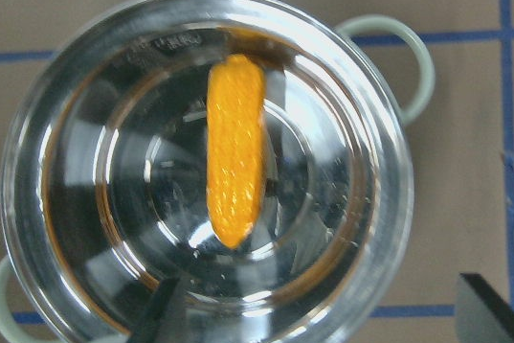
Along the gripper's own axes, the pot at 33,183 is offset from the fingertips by 18.5 centimetres left, 0.2 centimetres up and 14.6 centimetres forward.
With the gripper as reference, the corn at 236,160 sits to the left.
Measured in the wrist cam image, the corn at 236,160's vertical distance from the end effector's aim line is 1.2 centimetres up.
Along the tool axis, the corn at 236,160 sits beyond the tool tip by 18.0 centimetres.
